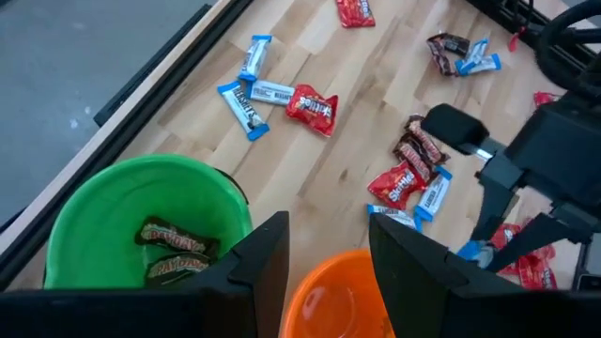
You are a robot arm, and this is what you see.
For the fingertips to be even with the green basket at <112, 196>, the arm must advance 169 mm.
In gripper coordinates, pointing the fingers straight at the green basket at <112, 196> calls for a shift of 195 mm left and 67 mm down.
